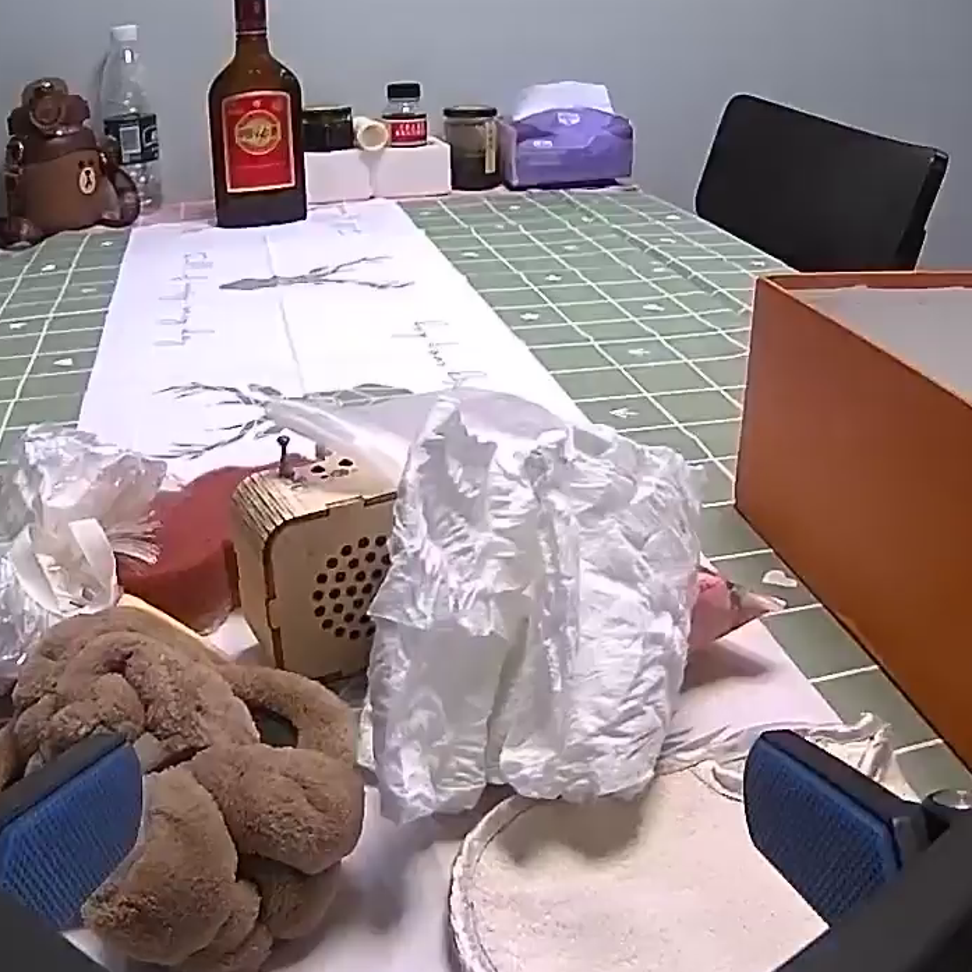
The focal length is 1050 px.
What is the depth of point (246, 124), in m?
0.998
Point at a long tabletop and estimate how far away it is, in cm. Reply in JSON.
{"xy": [578, 264], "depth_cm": 88.4}
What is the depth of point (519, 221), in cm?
103.1
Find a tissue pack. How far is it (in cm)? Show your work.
Position in the image: (566, 142)
Edges: (499, 136), (632, 133)
Size in pixels = √((632 - 499)² + (136 - 133)²) = 133 px
Physical size ≈ 15.7 cm
Depth = focal length × physical size / size in pixels = 1050 × 15.7 / 133 = 123.9 cm
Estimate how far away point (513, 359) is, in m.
0.679
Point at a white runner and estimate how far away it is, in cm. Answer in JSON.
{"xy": [285, 320], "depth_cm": 75.7}
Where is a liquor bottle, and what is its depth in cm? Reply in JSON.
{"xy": [257, 117], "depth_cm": 99.7}
